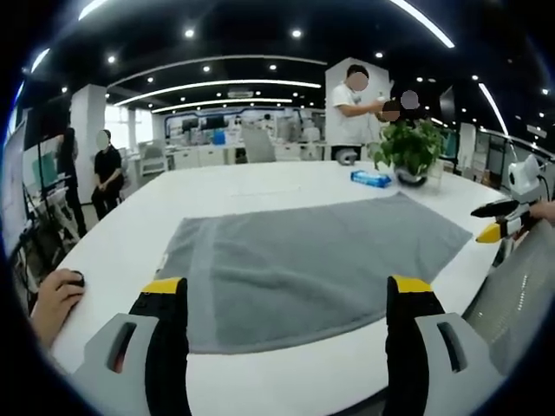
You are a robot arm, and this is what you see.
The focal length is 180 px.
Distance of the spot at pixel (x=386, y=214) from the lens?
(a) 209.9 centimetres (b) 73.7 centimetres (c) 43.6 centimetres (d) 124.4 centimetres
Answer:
(c)
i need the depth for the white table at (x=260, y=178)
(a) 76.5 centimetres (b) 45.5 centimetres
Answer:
(a)
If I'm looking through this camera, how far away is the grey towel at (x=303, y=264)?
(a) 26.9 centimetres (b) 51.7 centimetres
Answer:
(a)
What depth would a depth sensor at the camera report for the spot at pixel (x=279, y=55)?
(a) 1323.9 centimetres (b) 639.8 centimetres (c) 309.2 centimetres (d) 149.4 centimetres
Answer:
(c)
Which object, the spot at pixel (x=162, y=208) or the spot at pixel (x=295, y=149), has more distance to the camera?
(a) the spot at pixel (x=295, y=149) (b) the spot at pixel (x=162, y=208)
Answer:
(a)
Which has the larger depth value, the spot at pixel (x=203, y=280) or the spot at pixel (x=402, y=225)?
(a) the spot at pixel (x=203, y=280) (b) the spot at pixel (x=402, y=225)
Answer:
(b)
